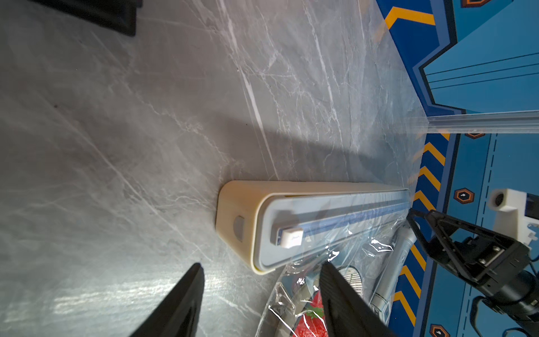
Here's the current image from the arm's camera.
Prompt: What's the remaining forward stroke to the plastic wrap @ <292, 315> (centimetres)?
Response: 4.8

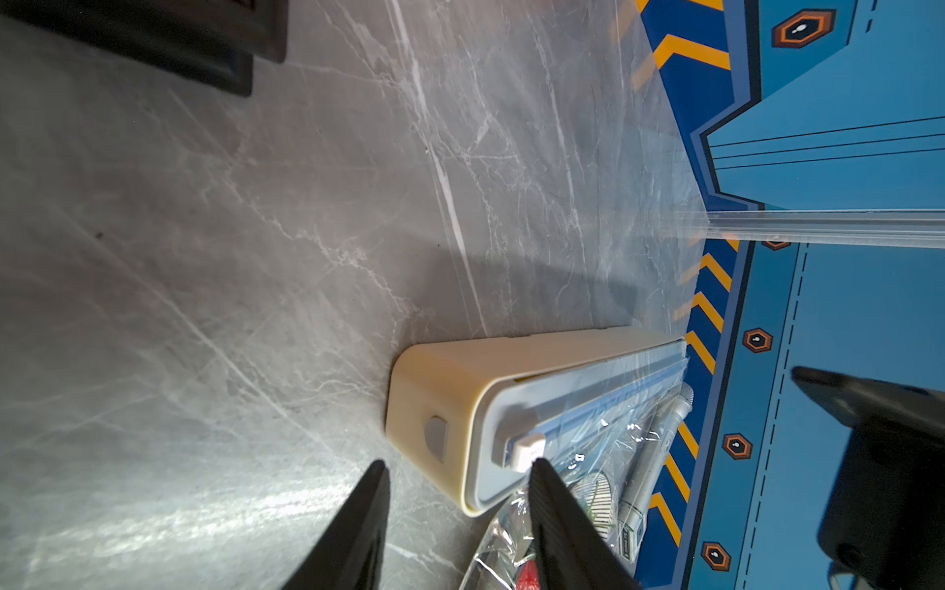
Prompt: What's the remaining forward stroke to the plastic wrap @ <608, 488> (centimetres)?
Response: 13.9

